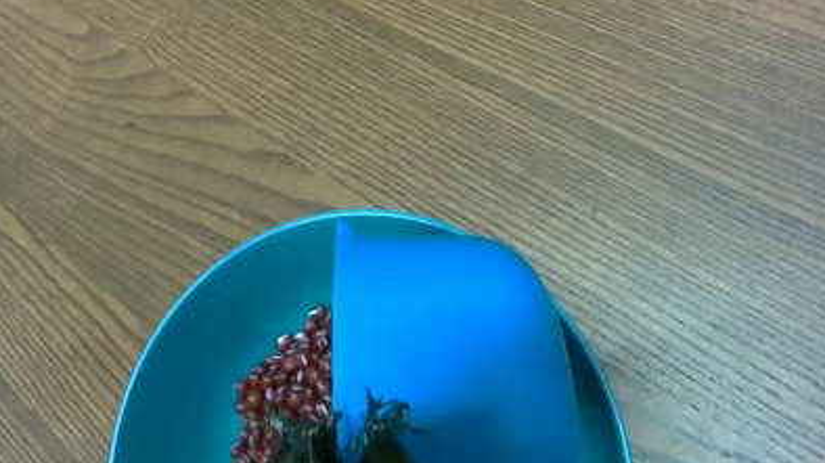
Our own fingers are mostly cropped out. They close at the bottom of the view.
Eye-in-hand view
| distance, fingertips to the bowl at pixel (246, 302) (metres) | 0.17 |
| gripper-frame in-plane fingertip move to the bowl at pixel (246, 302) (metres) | left 0.04 / down 0.07 |
